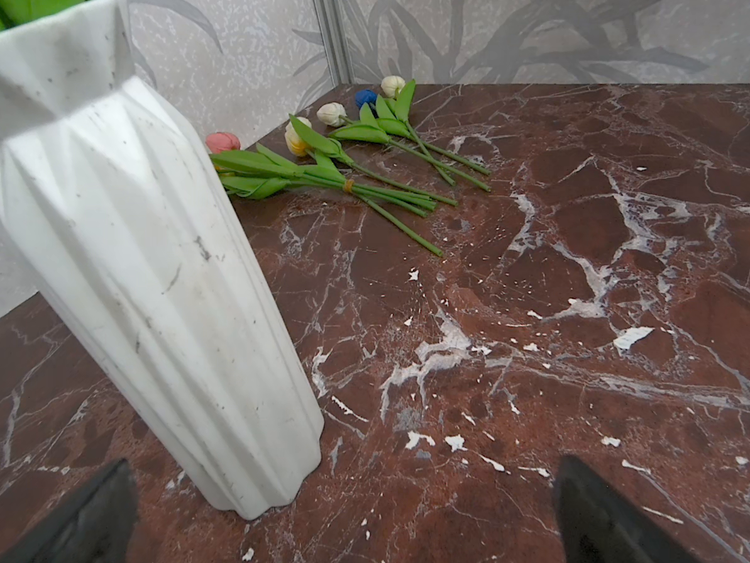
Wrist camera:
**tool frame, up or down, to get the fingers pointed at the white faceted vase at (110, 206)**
up

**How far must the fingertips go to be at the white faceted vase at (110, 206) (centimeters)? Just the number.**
11.2

